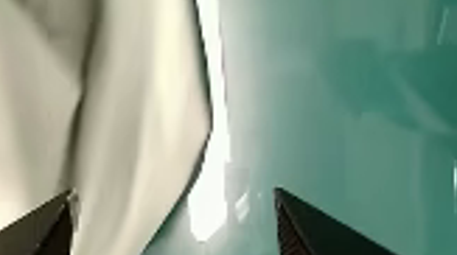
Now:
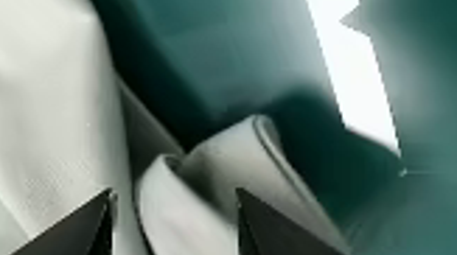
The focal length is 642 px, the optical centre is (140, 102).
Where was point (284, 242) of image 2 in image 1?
on the gripper
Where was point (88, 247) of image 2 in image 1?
on the gripper
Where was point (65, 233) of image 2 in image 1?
on the gripper
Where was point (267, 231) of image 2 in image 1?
on the gripper
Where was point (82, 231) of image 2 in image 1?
on the gripper
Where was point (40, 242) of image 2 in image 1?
on the gripper
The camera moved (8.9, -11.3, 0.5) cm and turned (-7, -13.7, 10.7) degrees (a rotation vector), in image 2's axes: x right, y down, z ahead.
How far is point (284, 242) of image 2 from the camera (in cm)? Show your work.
Match in image 1: it moves with the camera, so can't triangulate
Depth ≈ 15.3 cm
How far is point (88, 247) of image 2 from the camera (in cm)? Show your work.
Match in image 1: it moves with the camera, so can't triangulate
Depth ≈ 15.9 cm
